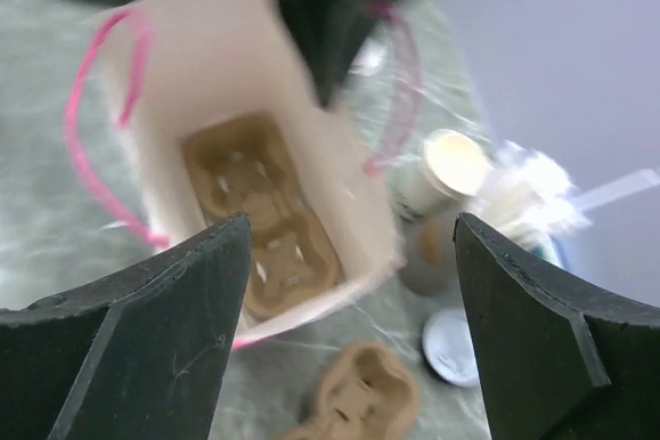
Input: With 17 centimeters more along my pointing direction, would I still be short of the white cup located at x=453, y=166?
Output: yes
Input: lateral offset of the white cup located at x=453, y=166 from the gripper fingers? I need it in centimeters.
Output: About 10.8 centimeters right, I think.
